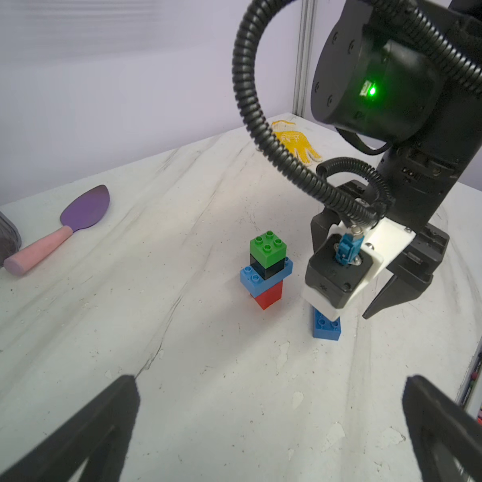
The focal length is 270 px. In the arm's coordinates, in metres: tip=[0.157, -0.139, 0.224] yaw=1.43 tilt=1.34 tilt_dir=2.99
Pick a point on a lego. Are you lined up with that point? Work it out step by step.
Lego: pixel (327, 330)
Where the gripper would land if lowered vertically: below the image
Error right in the image ≈ 0.075 m
Error up in the image ≈ 0.149 m
Image right, in the arm's axes = (cos(yaw), sin(yaw)) = (cos(1.43), sin(1.43)) = (0.140, 0.990)
Image up, in the arm's axes = (-sin(yaw), cos(yaw)) = (-0.990, 0.140)
Move = error right × image right + error up × image up = 0.075 × (0.140, 0.990) + 0.149 × (-0.990, 0.140) = (-0.137, 0.095) m
Target = tip + move = (0.157, -0.139) + (-0.137, 0.095) = (0.020, -0.044) m
Length of the move = √((-0.137)² + 0.095²) = 0.167 m
Lined up (within 0.02 m)? 0.167 ≥ 0.02, so no
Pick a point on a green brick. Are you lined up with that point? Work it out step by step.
Green brick: pixel (266, 246)
Where the gripper would land if lowered vertically: below the image
Error right in the image ≈ -0.006 m
Error up in the image ≈ 0.192 m
Image right, in the arm's axes = (cos(yaw), sin(yaw)) = (cos(1.43), sin(1.43)) = (0.140, 0.990)
Image up, in the arm's axes = (-sin(yaw), cos(yaw)) = (-0.990, 0.140)
Move = error right × image right + error up × image up = -0.006 × (0.140, 0.990) + 0.192 × (-0.990, 0.140) = (-0.191, 0.021) m
Target = tip + move = (0.157, -0.139) + (-0.191, 0.021) = (-0.034, -0.118) m
Length of the move = √((-0.191)² + 0.021²) = 0.192 m
Lined up (within 0.02 m)? 0.192 ≥ 0.02, so no
